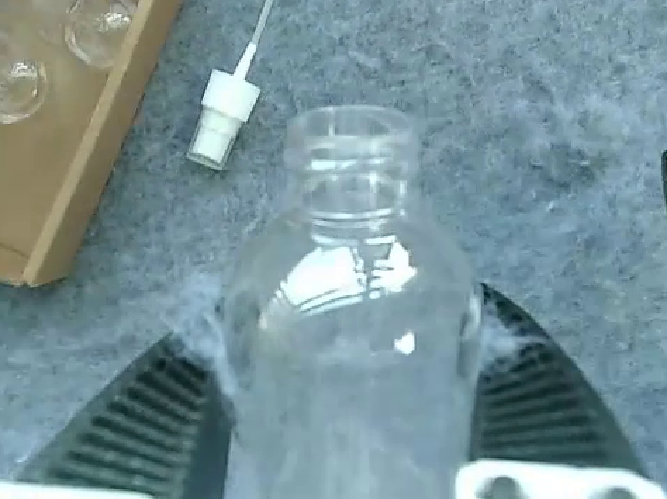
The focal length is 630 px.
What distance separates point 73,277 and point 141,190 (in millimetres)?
51

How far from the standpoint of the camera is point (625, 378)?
29.9cm

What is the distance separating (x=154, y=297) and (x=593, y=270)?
0.201m

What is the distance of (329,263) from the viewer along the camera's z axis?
113mm

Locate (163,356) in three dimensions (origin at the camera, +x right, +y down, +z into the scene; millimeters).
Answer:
(-29, 18, 108)

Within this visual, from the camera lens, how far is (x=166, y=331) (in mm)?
294

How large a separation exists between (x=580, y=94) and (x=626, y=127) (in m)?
0.025

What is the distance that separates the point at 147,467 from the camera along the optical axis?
0.286 ft

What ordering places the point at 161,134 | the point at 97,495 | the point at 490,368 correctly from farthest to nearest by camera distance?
the point at 161,134, the point at 490,368, the point at 97,495

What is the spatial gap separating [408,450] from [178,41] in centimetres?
23.8

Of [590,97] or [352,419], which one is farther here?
[590,97]

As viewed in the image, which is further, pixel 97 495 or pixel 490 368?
pixel 490 368

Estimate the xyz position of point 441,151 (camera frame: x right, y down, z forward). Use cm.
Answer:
(4.9, -4.5, 29.3)

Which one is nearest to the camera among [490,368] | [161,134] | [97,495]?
[97,495]

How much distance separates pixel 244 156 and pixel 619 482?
0.772 ft

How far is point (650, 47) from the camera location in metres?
0.293

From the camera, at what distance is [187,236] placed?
0.958 ft

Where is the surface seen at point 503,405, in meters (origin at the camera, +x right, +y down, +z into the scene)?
(0.025, 0.023, 0.097)

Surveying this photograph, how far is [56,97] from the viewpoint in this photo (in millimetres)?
287

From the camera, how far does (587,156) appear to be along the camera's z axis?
294mm

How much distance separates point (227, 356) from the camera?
113mm

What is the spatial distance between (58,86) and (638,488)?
284mm

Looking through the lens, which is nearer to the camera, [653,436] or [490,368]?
[490,368]
